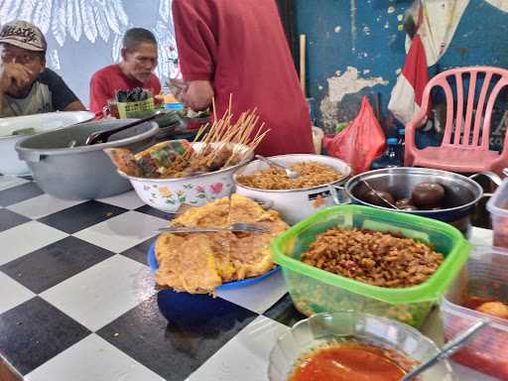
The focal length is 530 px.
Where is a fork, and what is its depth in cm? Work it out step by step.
Location: (215, 229)
Endpoints: (157, 229), (269, 229)
Span in the image = 269 − 157 = 112 px
True span ≈ 17.9 cm
Distance from the camera = focal length × true span / span in the image = 530 × 17.9 / 112 = 84.7 cm
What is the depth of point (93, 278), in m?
0.889
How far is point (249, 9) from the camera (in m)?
1.440
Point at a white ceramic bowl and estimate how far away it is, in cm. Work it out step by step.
Location: (186, 188)
Endpoints: (138, 194), (251, 159)
Span in the image = √((251 − 138)² + (194 − 159)²) = 118 px
True span ≈ 23.2 cm
Distance from the camera = focal length × true span / span in the image = 530 × 23.2 / 118 = 104.2 cm
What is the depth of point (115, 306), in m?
0.811
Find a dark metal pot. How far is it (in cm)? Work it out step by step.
Location: (406, 183)
Endpoints: (334, 187), (485, 194)
Span in the image = √((485 − 334)² + (194 − 187)²) = 151 px
True span ≈ 24.7 cm
Distance from the camera = focal length × true span / span in the image = 530 × 24.7 / 151 = 86.7 cm
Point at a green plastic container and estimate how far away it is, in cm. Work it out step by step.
Location: (359, 293)
Endpoints: (280, 265), (466, 259)
Span in the image = √((466 − 280)² + (265 − 259)²) = 186 px
True span ≈ 24.3 cm
Distance from the camera = focal length × true span / span in the image = 530 × 24.3 / 186 = 69.2 cm
